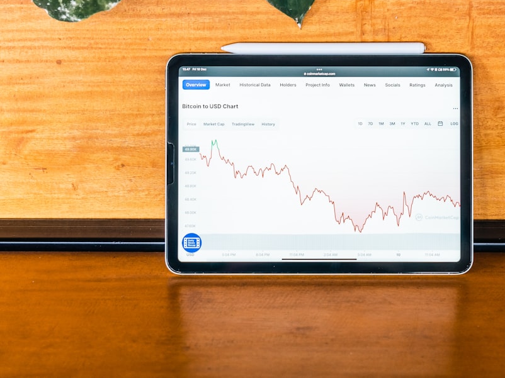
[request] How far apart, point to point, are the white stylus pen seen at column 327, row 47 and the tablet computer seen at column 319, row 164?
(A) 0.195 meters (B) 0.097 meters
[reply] (B) 0.097 meters
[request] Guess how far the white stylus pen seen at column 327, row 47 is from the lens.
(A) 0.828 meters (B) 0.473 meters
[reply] (B) 0.473 meters
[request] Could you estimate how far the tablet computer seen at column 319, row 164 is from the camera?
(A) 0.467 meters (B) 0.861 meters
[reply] (A) 0.467 meters
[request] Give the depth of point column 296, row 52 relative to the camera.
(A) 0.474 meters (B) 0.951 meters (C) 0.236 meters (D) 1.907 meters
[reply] (A) 0.474 meters
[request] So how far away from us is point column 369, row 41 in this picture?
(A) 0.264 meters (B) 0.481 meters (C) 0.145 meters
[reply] (B) 0.481 meters
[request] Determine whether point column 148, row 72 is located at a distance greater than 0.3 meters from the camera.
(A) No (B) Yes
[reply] (B) Yes
